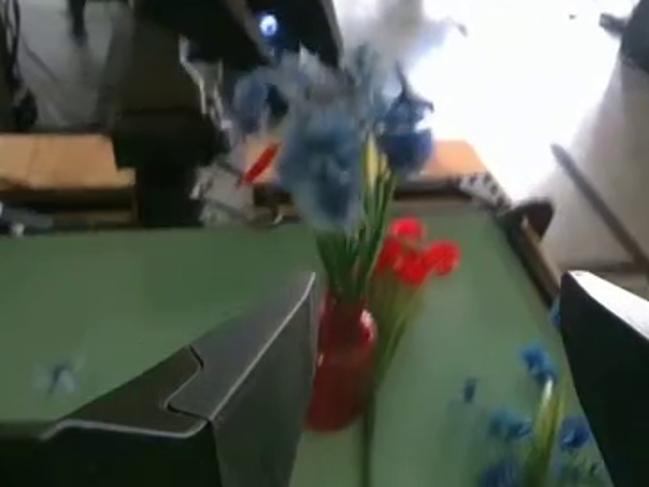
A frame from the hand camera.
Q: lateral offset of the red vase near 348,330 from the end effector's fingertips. Left by 0.045 m
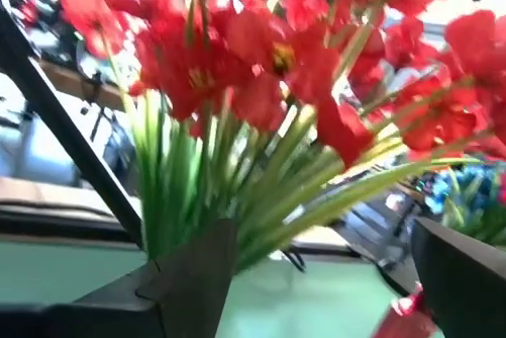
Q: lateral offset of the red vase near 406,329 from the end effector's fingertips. Right by 0.118 m
